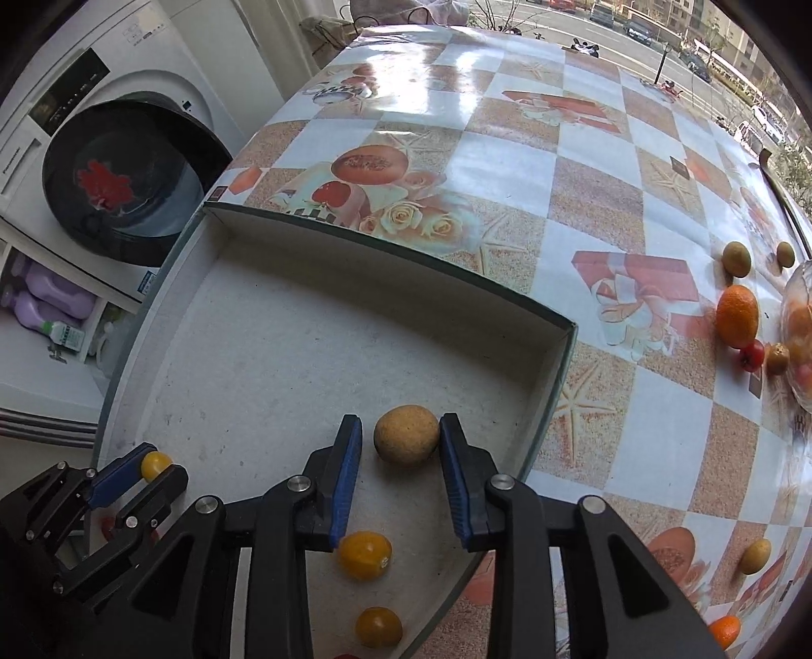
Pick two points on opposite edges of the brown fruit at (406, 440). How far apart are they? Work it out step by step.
True span ≈ 2.3 cm
Opposite edges: (406, 405), (406, 465)
Span in the image = 465 - 405 = 60 px
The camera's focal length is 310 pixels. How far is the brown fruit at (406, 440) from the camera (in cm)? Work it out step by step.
Distance = focal length * true span / span in the image = 310 * 2.3 / 60 = 11.9 cm
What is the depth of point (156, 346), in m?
0.16
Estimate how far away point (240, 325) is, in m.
0.16
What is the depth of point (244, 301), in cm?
16.2
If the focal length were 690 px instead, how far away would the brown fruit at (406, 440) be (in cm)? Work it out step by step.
Distance = focal length * true span / span in the image = 690 * 2.3 / 60 = 26.4 cm
